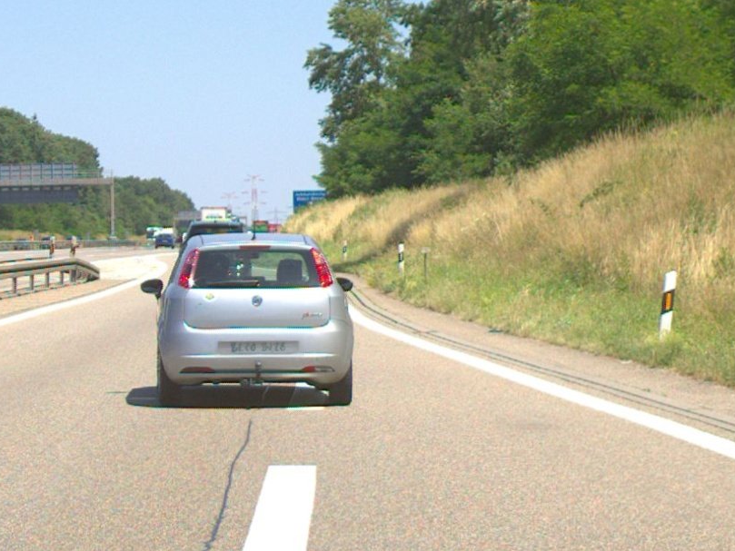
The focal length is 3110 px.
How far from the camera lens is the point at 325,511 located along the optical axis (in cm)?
1709

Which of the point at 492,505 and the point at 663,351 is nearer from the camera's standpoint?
the point at 492,505

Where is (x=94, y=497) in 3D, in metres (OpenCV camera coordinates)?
(-1.55, 1.26, 17.67)

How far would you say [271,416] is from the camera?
25.6 meters

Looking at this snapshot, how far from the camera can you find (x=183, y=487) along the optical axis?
18.5 meters

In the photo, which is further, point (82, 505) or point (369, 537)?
point (82, 505)

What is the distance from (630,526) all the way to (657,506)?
1.28m

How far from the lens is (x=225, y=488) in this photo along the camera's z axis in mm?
18493

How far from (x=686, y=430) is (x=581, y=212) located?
36559 mm

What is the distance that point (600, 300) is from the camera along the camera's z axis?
47.8m

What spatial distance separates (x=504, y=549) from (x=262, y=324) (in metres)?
10.1

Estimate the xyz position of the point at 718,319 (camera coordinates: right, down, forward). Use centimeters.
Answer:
(419, 53, 3752)

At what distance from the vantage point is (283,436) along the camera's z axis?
23.1 meters

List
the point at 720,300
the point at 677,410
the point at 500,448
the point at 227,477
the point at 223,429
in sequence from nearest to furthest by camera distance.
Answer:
the point at 227,477 < the point at 500,448 < the point at 223,429 < the point at 677,410 < the point at 720,300

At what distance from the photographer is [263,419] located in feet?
81.9

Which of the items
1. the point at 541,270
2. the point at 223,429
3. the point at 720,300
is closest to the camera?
the point at 223,429

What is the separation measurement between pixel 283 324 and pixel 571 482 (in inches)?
244

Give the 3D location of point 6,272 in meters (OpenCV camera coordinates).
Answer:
(-7.04, -0.05, 60.47)

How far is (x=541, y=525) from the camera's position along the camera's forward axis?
16.3 meters

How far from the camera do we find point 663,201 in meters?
55.0

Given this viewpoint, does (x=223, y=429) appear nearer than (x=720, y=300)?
Yes

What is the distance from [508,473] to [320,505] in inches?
103

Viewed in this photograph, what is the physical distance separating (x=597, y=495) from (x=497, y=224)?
5999 centimetres
